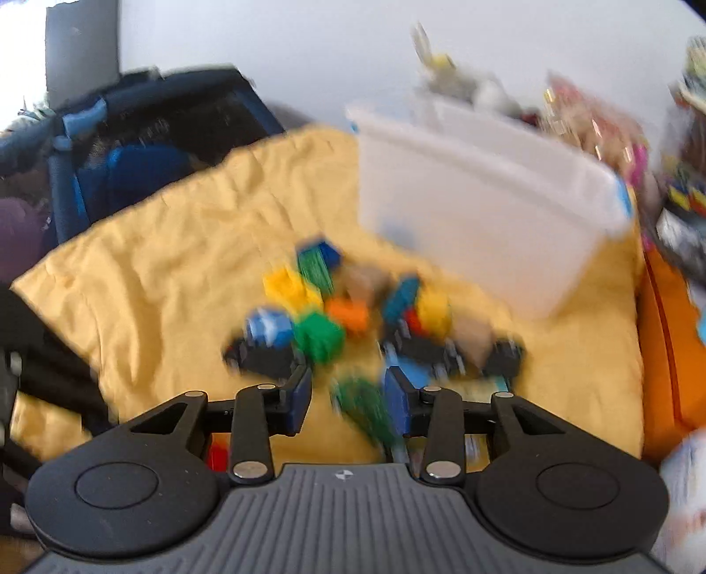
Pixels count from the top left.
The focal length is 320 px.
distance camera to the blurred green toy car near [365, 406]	7.7in
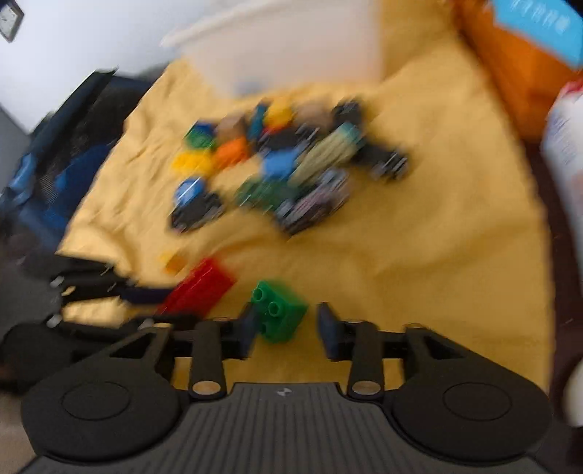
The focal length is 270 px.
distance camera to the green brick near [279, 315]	5.8in
